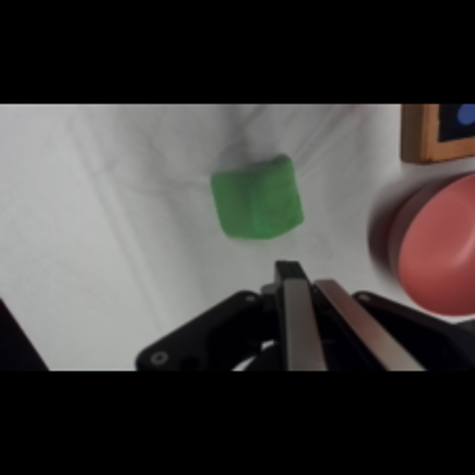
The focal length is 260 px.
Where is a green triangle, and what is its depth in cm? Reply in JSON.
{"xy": [257, 198], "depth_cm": 27.4}
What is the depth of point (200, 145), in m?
0.297
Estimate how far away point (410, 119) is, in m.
0.284
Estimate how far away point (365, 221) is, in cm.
33.6
